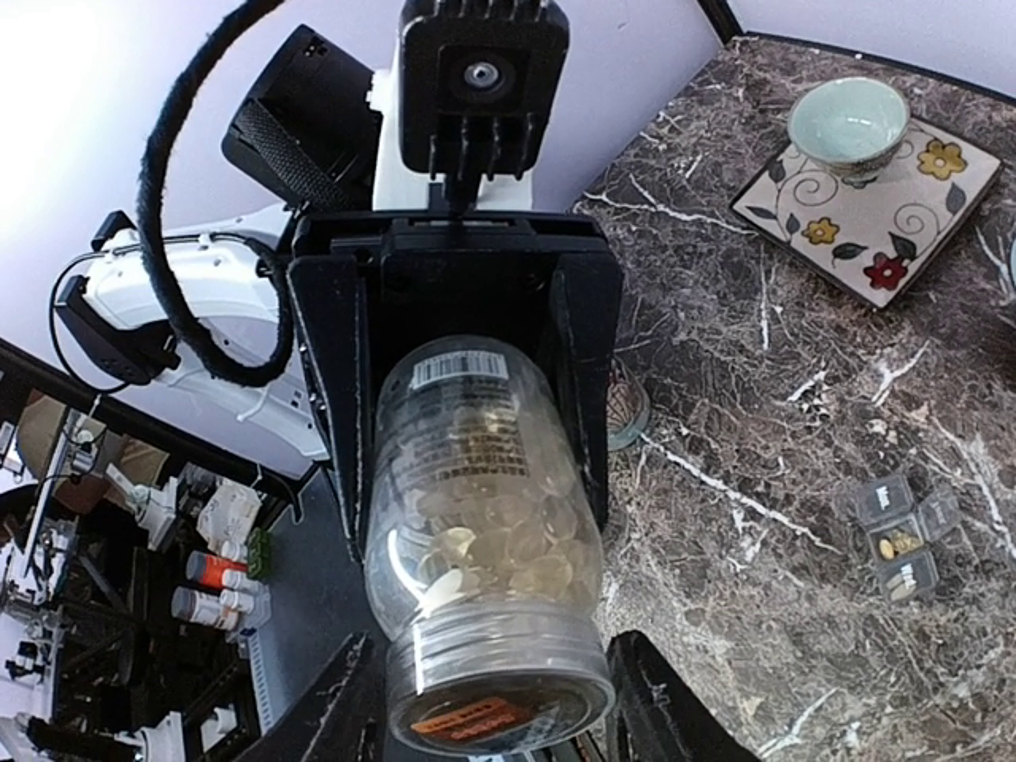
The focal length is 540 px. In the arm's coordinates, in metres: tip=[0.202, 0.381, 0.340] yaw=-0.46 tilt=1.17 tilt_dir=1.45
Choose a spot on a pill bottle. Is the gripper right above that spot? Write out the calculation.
Pill bottle: pixel (484, 551)
Going straight down, the gripper lands at: (494, 657)
Offset right in the image: about 0.009 m
Offset up in the image: about 0.017 m
Image right, in the arm's axes = (cos(yaw), sin(yaw)) = (cos(-0.46), sin(-0.46)) = (0.896, -0.444)
Image up, in the arm's axes = (-sin(yaw), cos(yaw)) = (0.444, 0.896)
Move = offset right * image right + offset up * image up = 0.009 * (0.896, -0.444) + 0.017 * (0.444, 0.896) = (0.016, 0.011) m
Goal = tip + move = (0.202, 0.381) + (0.016, 0.011) = (0.218, 0.392) m
Distance to move = sqrt(0.016^2 + 0.011^2) = 0.019 m
Lined up (within 0.02 m)? 0.019 < 0.02, so yes
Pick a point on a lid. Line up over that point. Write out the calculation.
Lid: pixel (905, 578)
Going straight down, the gripper lands at: (494, 657)
Offset right in the image: about 0.090 m
Offset up in the image: about 0.035 m
Image right, in the arm's axes = (cos(yaw), sin(yaw)) = (cos(-0.46), sin(-0.46)) = (0.896, -0.444)
Image up, in the arm's axes = (-sin(yaw), cos(yaw)) = (0.444, 0.896)
Move = offset right * image right + offset up * image up = 0.090 * (0.896, -0.444) + 0.035 * (0.444, 0.896) = (0.096, -0.009) m
Goal = tip + move = (0.202, 0.381) + (0.096, -0.009) = (0.298, 0.372) m
Distance to move = sqrt(0.096^2 + (-0.009)^2) = 0.096 m
Already lined up (within 0.02 m)? 0.096 >= 0.02, so no
